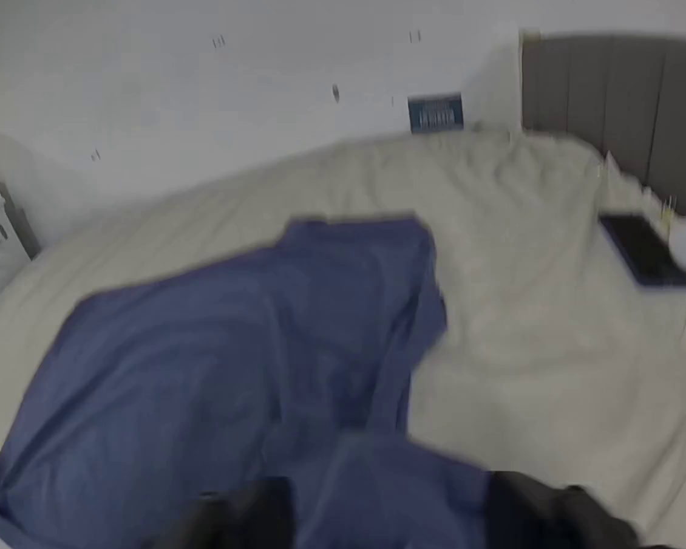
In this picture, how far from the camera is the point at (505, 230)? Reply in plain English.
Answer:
In camera coordinates, the point at (505, 230) has a depth of 42.3 centimeters.
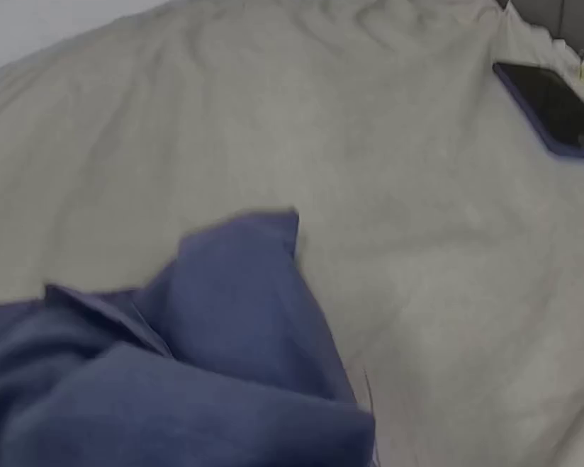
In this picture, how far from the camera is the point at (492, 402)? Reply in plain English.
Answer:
In camera coordinates, the point at (492, 402) has a depth of 15.3 centimeters.
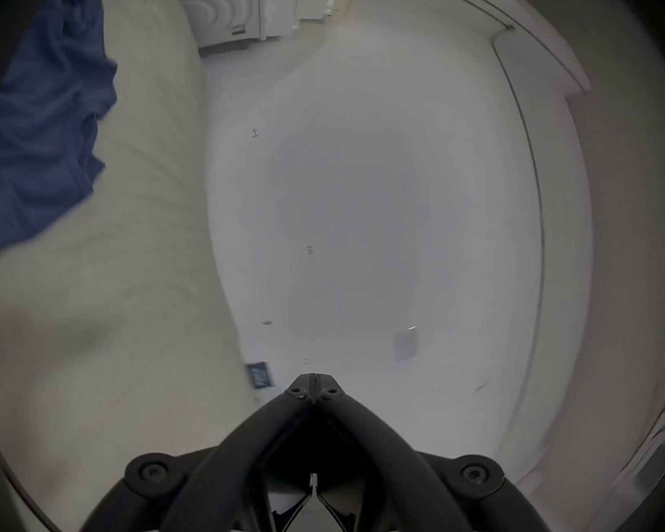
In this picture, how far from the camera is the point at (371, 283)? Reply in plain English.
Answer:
In camera coordinates, the point at (371, 283) has a depth of 126.8 centimeters.
